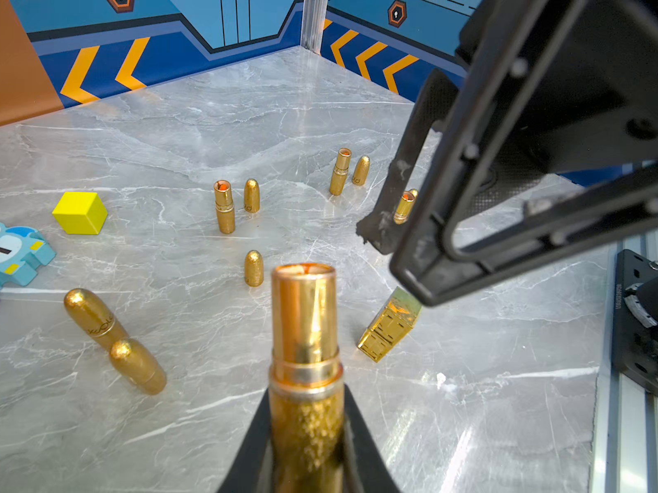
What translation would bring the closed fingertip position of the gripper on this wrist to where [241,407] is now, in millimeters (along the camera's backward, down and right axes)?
(-117, 68, -61)

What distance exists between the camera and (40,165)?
12.06 inches

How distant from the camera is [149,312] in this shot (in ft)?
0.78

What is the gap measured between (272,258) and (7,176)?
1.047 feet

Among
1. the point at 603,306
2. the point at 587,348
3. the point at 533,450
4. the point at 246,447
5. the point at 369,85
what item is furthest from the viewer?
the point at 369,85

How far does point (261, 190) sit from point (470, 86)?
1.045 ft

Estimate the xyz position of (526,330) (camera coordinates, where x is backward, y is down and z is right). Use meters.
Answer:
(-0.313, 0.083, 0.208)

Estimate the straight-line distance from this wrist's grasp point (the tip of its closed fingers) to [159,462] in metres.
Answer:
0.17

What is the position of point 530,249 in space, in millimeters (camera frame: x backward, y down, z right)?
(-70, 1, 48)

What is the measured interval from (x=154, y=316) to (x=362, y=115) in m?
0.46

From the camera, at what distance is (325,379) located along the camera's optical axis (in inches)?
2.52

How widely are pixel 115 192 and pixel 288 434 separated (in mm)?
358

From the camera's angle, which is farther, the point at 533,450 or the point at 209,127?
the point at 209,127

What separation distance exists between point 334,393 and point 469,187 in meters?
0.06

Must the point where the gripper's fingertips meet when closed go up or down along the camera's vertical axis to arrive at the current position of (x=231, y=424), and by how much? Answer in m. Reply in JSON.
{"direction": "down", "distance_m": 0.076}

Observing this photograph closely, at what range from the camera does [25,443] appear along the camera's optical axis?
0.17m

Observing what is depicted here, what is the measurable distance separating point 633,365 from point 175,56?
77.1cm

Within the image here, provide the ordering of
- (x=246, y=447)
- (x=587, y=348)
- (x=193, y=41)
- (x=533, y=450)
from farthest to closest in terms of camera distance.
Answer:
1. (x=193, y=41)
2. (x=587, y=348)
3. (x=533, y=450)
4. (x=246, y=447)

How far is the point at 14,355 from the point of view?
0.20 meters

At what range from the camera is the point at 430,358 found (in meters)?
0.27

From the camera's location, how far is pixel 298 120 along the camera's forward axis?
47.3 cm

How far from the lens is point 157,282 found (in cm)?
25.5

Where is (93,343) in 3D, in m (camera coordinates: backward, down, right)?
(-0.214, 0.075, -0.194)

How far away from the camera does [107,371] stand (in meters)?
0.21

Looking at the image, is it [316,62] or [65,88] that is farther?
[316,62]

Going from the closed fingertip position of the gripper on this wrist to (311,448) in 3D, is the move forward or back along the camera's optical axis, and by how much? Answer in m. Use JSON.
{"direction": "back", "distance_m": 0.034}

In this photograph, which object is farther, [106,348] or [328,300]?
[106,348]
